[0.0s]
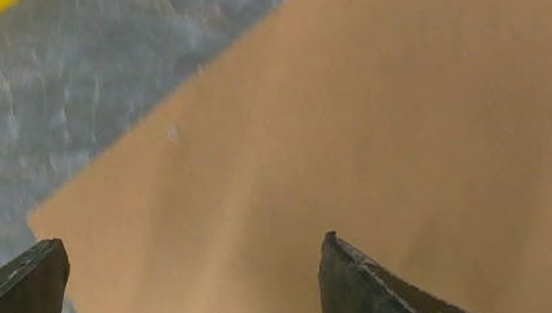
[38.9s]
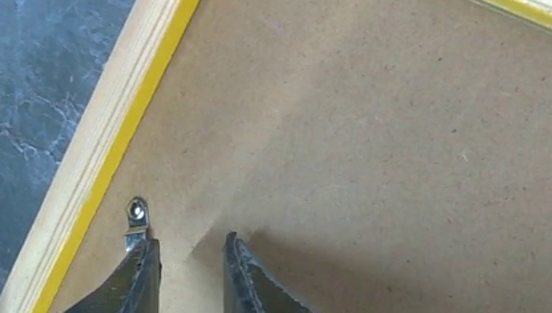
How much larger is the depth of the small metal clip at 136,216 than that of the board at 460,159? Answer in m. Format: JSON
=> {"estimate_m": 0.033}
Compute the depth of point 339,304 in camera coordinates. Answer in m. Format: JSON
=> {"estimate_m": 0.145}
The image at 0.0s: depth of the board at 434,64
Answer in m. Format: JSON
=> {"estimate_m": 0.202}
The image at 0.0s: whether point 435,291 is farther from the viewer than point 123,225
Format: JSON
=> {"estimate": false}
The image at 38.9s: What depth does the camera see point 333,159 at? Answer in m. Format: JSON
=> {"estimate_m": 0.149}
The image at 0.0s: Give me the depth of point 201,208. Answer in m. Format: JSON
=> {"estimate_m": 0.214}
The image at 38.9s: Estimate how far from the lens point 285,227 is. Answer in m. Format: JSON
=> {"estimate_m": 0.152}
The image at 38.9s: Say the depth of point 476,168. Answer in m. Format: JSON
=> {"estimate_m": 0.138}
